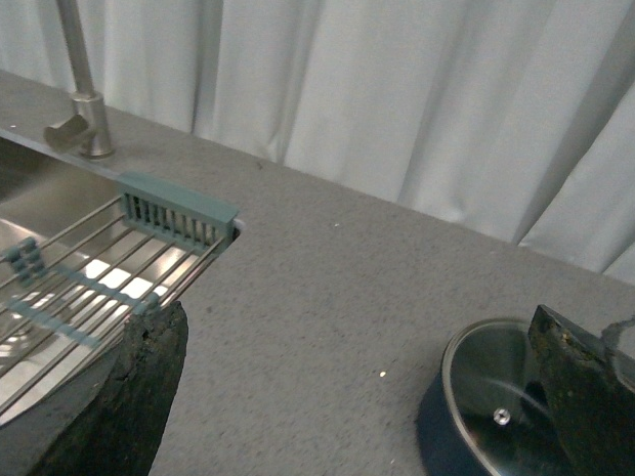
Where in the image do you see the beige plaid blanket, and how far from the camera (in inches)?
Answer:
no beige plaid blanket in this image
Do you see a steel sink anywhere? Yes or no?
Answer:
yes
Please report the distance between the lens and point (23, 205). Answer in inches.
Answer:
27.6
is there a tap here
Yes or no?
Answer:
yes
